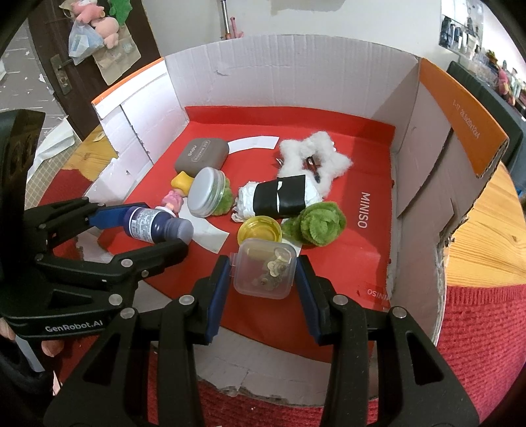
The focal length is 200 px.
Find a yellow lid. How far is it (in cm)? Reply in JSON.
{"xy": [260, 230], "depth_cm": 13.6}
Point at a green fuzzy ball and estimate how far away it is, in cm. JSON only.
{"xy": [316, 223], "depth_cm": 11.1}
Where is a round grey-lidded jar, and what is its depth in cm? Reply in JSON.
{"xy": [205, 192], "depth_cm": 14.4}
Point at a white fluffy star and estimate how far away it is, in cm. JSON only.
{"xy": [314, 154], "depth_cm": 16.9}
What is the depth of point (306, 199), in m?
0.14
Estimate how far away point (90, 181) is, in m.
0.24
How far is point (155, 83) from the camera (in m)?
0.18
